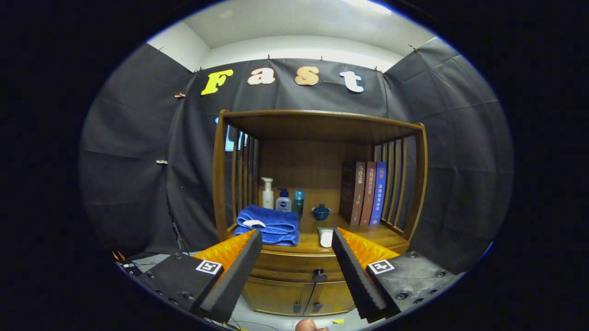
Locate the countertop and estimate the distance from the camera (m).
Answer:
[318, 242], 0.374 m

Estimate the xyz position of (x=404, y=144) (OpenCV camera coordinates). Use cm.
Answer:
(34.6, -10.1, 39.3)

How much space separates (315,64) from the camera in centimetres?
99.1

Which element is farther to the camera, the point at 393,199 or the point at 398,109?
the point at 398,109

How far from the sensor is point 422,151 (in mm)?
295

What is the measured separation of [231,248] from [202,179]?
108.2 centimetres

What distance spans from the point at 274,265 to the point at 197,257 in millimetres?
319

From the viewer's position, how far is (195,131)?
0.935 meters

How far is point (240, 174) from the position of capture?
46.3 centimetres

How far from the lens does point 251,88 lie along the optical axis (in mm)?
977

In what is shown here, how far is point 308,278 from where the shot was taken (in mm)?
309

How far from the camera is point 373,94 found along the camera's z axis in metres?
0.989

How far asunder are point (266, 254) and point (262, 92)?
1.163m

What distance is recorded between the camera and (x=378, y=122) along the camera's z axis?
1.029 feet

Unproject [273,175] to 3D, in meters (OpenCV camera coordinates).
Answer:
(-0.110, 0.019, 0.663)

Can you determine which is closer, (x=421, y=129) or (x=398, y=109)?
(x=421, y=129)

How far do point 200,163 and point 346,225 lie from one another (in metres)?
1.039

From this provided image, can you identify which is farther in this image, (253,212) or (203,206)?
(203,206)
